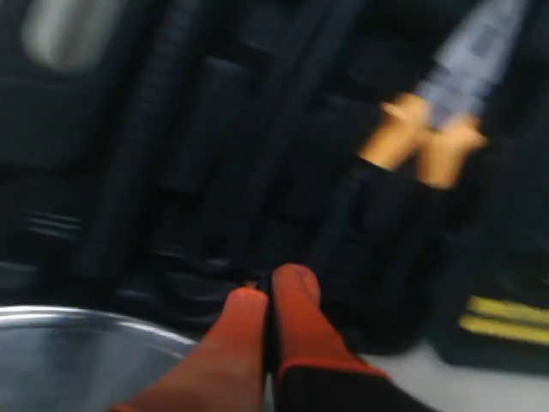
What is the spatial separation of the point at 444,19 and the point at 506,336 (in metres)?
0.159

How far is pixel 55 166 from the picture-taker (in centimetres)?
15.0

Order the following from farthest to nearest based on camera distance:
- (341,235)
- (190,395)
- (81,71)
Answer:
(341,235), (81,71), (190,395)

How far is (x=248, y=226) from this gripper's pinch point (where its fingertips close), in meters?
0.061

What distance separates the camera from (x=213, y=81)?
15.2cm

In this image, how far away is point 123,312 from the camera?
7.31 inches

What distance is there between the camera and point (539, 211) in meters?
0.181

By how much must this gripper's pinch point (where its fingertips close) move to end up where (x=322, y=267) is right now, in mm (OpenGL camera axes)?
(22, -3, -69)

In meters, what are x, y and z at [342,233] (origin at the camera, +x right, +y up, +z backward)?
(0.030, -0.019, -0.183)

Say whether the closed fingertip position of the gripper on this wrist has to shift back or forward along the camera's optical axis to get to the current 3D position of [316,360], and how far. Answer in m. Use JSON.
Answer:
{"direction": "back", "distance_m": 0.046}

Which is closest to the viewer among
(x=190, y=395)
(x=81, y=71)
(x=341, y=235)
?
(x=190, y=395)

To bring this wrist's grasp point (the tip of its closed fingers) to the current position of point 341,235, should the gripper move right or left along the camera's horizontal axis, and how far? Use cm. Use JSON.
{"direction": "right", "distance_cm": 3.0}

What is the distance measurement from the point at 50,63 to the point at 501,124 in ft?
0.553

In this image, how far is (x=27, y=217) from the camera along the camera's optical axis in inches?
6.51

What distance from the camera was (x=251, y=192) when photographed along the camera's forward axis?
17.0 centimetres

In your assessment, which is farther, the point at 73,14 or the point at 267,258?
the point at 267,258

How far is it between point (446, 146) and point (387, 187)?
0.029 m

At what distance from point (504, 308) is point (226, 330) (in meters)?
0.178

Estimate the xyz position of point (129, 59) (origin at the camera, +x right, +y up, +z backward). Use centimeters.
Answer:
(-5.0, 4.5, -14.7)

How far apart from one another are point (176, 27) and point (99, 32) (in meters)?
0.025

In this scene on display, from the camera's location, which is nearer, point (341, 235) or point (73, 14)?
point (73, 14)

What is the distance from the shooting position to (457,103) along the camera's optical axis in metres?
0.168

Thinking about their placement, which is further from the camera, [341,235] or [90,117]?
[341,235]

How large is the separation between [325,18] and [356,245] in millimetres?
94

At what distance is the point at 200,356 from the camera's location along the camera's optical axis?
74 millimetres

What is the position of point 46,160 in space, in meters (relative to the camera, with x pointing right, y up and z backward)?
(-0.079, 0.010, -0.148)

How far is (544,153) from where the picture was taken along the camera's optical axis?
168 mm
